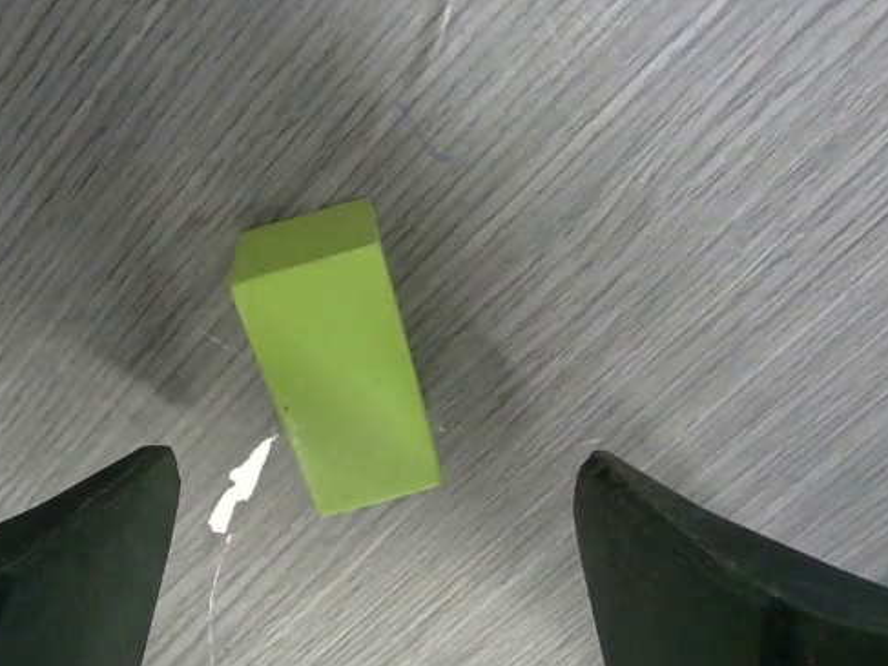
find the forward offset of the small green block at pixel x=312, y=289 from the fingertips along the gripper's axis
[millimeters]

Around 8 mm to go.

